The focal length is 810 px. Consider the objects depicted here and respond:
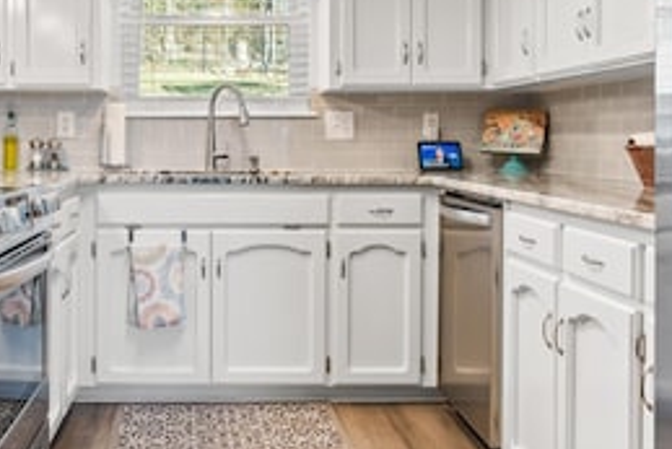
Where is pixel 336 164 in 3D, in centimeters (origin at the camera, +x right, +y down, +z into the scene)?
(-2, -30, 390)

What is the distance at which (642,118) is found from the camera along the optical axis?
9.51 ft

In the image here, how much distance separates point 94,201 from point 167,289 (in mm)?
458

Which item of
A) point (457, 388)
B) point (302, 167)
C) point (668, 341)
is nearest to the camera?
point (668, 341)

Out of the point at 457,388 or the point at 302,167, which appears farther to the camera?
the point at 302,167

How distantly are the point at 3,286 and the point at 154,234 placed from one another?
1.35 metres

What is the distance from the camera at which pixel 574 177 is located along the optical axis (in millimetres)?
3373

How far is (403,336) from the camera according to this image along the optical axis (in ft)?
11.2

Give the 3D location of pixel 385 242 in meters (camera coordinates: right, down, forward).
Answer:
(0.18, 0.06, 3.35)

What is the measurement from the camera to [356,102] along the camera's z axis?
387 centimetres

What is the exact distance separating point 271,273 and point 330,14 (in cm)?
119

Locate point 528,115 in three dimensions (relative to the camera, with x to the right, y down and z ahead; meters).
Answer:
(0.82, -0.49, 3.64)

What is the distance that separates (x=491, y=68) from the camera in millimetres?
3581

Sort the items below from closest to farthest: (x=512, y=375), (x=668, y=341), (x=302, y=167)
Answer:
(x=668, y=341) < (x=512, y=375) < (x=302, y=167)

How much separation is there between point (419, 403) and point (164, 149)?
162 centimetres

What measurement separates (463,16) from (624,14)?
120cm

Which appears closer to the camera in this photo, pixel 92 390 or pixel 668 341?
pixel 668 341

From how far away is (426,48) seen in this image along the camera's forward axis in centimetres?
359

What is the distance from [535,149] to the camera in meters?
3.58

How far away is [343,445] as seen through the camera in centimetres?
297

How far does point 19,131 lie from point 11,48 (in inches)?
17.5

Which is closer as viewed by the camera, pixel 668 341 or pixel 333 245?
pixel 668 341

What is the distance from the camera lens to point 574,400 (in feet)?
7.37
